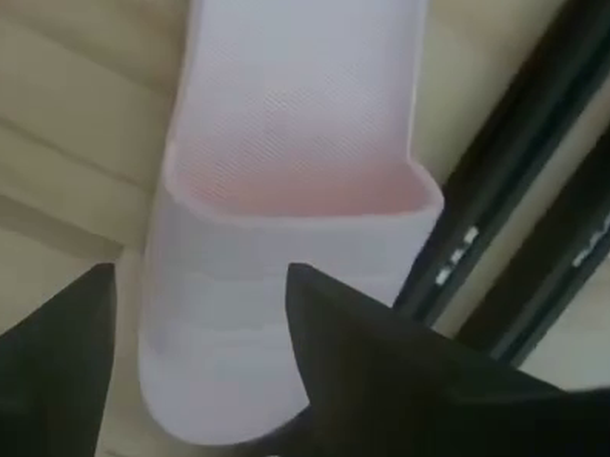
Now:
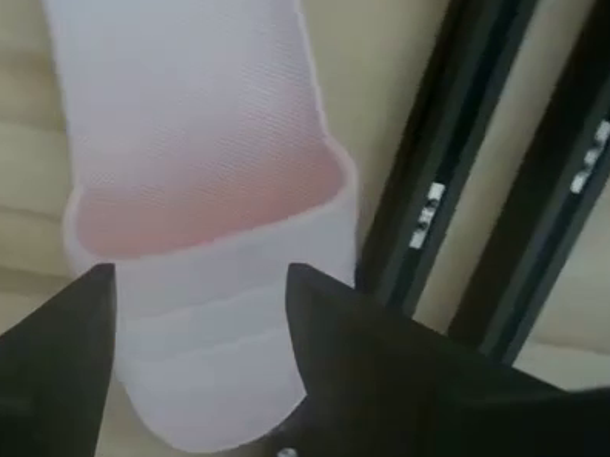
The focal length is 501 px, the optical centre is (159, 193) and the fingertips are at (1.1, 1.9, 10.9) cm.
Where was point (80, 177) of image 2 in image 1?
[179, 136]
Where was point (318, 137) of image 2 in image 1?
[398, 152]
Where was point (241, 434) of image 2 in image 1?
[240, 432]
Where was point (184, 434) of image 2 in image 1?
[185, 422]
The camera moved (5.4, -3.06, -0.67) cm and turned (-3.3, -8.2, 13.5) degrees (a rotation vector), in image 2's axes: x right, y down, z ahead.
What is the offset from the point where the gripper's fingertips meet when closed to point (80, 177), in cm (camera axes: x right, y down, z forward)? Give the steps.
Same point in image 1: (179, 136)
Lens distortion: small
Without the rotation = (179, 136) rotated by (3.3, 8.2, -13.5) degrees = (234, 94)
Disparity in x = 234 - 80 = 154 px
Pixels from centre = 234 - 159 = 75 px
Depth = (focal length × move right - pixels from centre × move ahead) / disparity = (501 × 5.4 - 75 × (-0.67)) / 154 = (2705.4 - (-50.25)) / 154 = 2755.65 / 154 = 17.9 cm
Right of the camera = (x - centre x) × depth / focal length = (80 - 159) × 17.9 / 501 = -2.8 cm
Down from the camera = (y - centre y) × depth / focal length = (177 - 193) × 17.9 / 501 = -0.6 cm
Offset = (right, down, depth) - fingertips = (-2.8, -0.6, 17.9) - (1.1, 1.9, 10.9) = (-3.9, -2.5, 7.0) cm
Between the fingers? no
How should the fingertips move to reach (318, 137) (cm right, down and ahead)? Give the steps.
Same point in image 1: (398, 152)
Lens distortion: small
Without the rotation = (398, 152) rotated by (3.3, 8.2, -13.5) degrees = (474, 49)
Disparity in x = 474 - 318 = 156 px
Pixels from centre = 474 - 159 = 315 px
Depth = (focal length × move right - pixels from centre × move ahead) / disparity = (501 × 5.4 - 315 × (-0.67)) / 156 = (2705.4 - (-211.05)) / 156 = 2916.45 / 156 = 18.7 cm
Right of the camera = (x - centre x) × depth / focal length = (318 - 159) × 18.7 / 501 = 5.9 cm
Down from the camera = (y - centre y) × depth / focal length = (137 - 193) × 18.7 / 501 = -2.1 cm
Offset = (right, down, depth) - fingertips = (5.9, -2.1, 18.7) - (1.1, 1.9, 10.9) = (4.8, -4.0, 7.8) cm
Between the fingers? no
